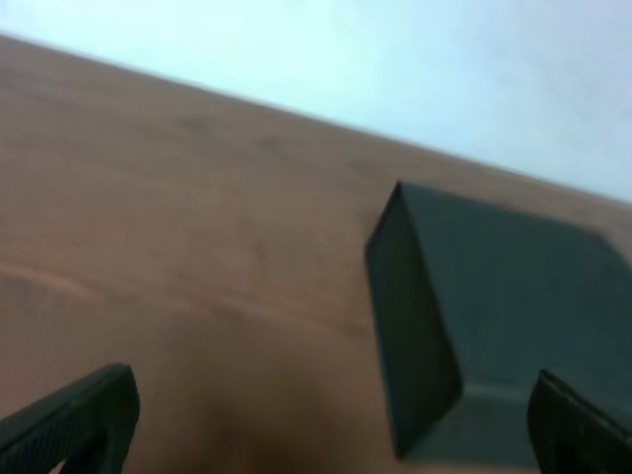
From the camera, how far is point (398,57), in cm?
Depth: 54.9 cm.
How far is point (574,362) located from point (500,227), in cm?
About 12.7 cm apart.
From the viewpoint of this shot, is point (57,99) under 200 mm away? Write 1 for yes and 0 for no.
0
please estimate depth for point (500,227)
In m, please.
Point (500,227) sits about 0.337 m away.
